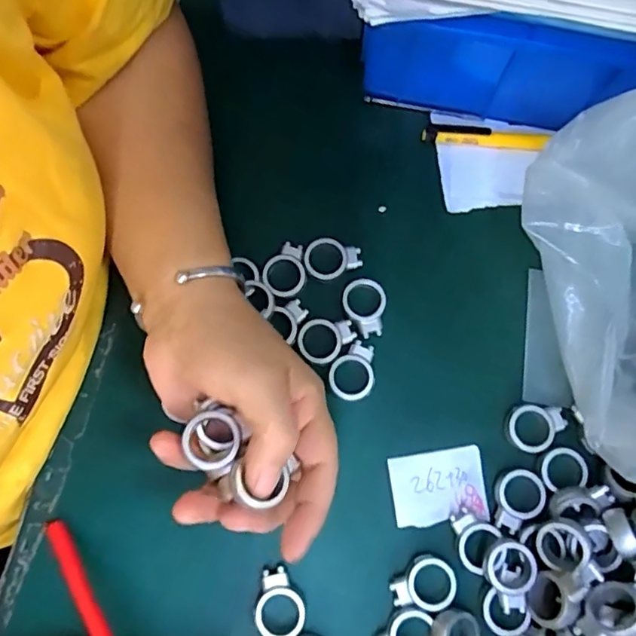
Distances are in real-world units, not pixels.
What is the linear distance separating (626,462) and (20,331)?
0.28 metres

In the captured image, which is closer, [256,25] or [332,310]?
[332,310]

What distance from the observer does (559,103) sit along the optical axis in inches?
13.05

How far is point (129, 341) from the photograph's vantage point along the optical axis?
1.058 ft

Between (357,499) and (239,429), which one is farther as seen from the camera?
(357,499)

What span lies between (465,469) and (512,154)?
19.7 centimetres

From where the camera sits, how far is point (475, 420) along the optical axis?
0.32 metres

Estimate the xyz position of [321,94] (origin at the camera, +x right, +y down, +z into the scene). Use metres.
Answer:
(0.002, -0.147, 0.359)

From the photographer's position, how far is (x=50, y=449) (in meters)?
0.30

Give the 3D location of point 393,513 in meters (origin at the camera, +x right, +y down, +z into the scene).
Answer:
(0.042, 0.108, 0.303)

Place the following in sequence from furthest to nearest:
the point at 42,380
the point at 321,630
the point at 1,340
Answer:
the point at 321,630, the point at 42,380, the point at 1,340

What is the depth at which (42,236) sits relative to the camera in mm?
227

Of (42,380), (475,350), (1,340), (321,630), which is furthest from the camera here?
(475,350)

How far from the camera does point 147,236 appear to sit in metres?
0.27

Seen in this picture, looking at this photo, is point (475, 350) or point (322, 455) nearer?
point (322, 455)

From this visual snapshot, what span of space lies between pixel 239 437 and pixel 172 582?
0.11 m

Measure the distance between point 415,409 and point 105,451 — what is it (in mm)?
178

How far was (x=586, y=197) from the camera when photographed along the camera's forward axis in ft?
0.83

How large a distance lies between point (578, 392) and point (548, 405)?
37mm

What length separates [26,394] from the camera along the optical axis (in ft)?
0.82

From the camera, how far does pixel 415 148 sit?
1.159ft

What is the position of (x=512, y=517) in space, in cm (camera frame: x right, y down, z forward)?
(10.5, 10.8, 29.5)

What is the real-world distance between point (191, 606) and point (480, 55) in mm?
348
